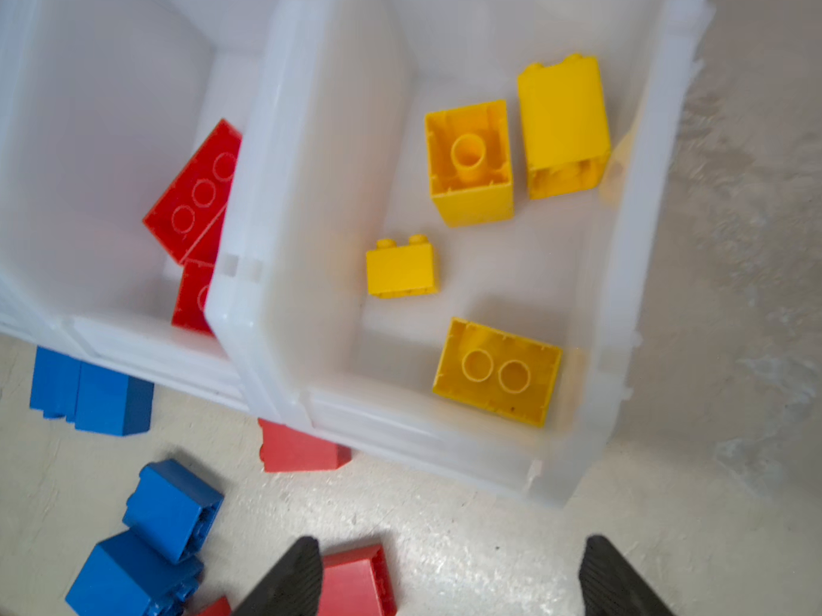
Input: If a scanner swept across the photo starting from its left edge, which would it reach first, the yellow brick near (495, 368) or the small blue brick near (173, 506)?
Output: The small blue brick.
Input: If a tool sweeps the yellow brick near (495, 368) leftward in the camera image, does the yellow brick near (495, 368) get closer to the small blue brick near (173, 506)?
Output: Yes.
